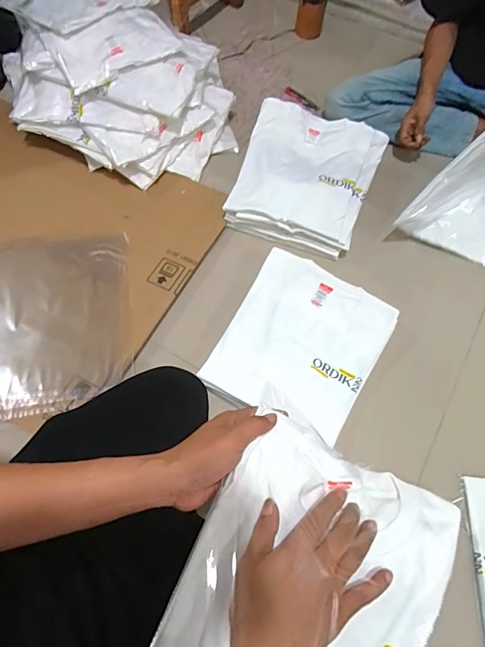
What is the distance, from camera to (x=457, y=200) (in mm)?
918

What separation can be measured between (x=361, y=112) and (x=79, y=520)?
108.0 cm

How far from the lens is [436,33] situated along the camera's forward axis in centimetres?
102.0

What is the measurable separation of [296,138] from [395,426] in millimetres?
669

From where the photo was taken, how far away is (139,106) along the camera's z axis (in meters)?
0.910

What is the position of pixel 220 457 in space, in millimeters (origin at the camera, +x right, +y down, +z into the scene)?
(-22, 131, 401)

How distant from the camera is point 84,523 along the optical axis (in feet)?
1.274

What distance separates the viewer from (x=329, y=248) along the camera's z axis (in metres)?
0.921

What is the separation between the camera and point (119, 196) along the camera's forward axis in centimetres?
99.3

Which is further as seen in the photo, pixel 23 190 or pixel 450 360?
pixel 23 190

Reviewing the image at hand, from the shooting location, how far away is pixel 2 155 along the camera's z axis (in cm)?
101.2

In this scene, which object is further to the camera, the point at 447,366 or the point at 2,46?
the point at 2,46

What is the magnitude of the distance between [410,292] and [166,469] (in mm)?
726

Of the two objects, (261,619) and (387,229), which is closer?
(261,619)

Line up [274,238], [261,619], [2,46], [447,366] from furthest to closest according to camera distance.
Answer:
1. [2,46]
2. [274,238]
3. [447,366]
4. [261,619]

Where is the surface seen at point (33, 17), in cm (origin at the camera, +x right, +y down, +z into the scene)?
(-46.5, -68.2, 91.6)

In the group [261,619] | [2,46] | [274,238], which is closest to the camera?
[261,619]

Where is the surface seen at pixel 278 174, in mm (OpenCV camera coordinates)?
(82, -338, 931)

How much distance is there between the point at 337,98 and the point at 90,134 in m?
0.612

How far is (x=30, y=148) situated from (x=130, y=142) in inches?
11.04

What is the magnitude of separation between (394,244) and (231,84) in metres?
0.667

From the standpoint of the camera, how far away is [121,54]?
90.4cm

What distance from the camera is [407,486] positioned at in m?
0.494
